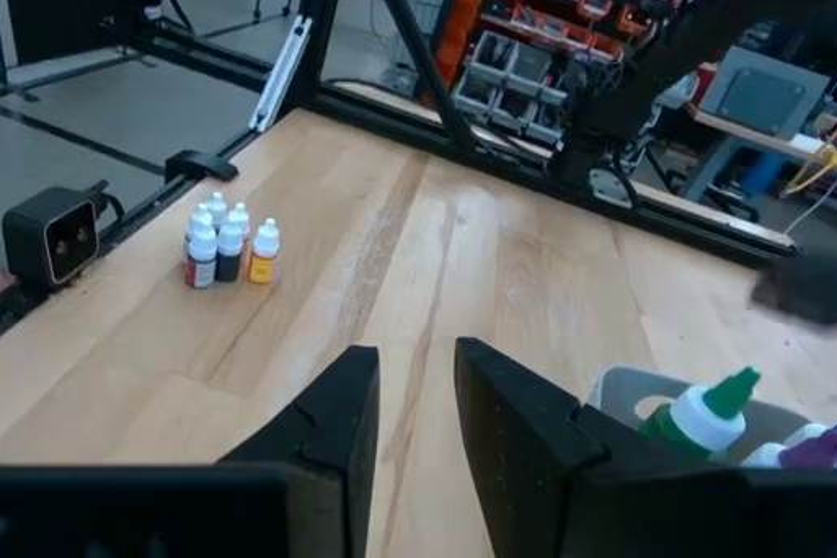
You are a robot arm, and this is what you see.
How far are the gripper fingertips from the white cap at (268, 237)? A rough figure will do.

0.27 m

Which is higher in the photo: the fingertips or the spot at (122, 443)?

the fingertips

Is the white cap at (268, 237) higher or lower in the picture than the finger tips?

higher

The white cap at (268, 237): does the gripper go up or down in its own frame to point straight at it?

down

